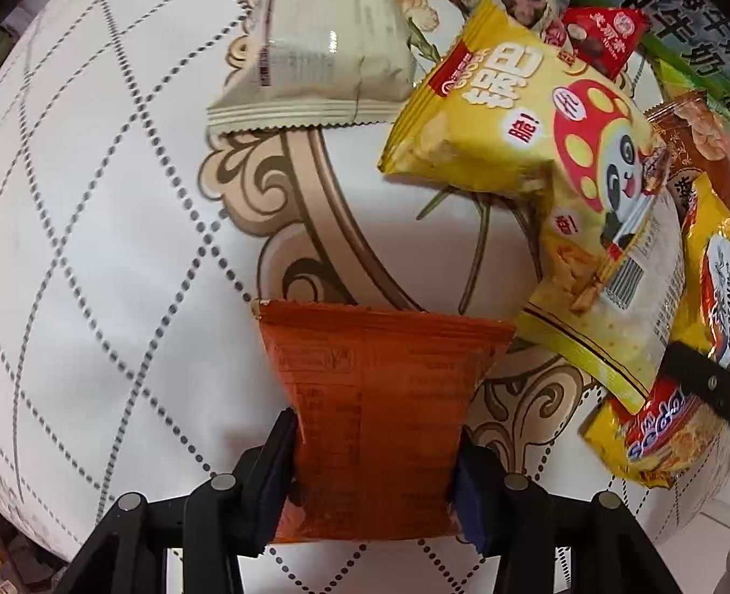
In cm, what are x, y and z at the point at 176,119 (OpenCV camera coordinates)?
(-6.7, -6.6, 9.3)

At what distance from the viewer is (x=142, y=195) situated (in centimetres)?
9.3

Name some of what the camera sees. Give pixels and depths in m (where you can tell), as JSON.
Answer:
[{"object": "orange packet", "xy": [379, 424], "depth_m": 0.081}, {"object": "yellow snack bag", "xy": [535, 142]}]

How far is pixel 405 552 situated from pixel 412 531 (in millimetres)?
52

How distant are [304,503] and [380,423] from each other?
36 mm

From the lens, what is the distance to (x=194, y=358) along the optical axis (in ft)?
0.332

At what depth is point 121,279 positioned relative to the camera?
0.094 meters

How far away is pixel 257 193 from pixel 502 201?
8.5cm

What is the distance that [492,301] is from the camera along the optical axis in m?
0.112

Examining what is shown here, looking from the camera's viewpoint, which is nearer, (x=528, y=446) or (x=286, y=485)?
(x=286, y=485)

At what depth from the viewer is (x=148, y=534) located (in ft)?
0.157

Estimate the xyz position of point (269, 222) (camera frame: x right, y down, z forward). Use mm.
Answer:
(-31, -24, 102)

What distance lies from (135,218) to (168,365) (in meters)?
0.053

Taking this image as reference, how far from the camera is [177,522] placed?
5.4 centimetres

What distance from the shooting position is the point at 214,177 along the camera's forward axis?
0.321ft

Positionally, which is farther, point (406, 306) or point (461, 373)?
point (406, 306)

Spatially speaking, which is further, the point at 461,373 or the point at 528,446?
the point at 528,446

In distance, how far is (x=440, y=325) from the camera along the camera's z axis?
83 millimetres
